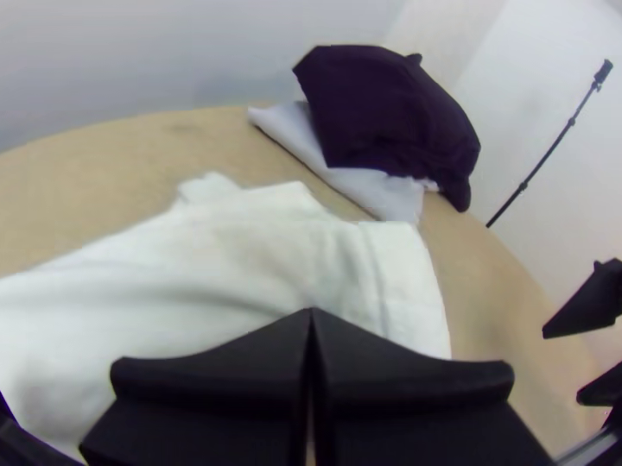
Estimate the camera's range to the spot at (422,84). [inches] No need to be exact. 10 inches
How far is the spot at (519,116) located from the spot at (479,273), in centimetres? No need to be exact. 143 centimetres
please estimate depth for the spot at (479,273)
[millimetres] 298 millimetres
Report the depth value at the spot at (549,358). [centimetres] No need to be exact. 25 centimetres
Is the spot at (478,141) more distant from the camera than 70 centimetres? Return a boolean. False
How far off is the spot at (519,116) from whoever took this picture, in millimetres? 1188 millimetres
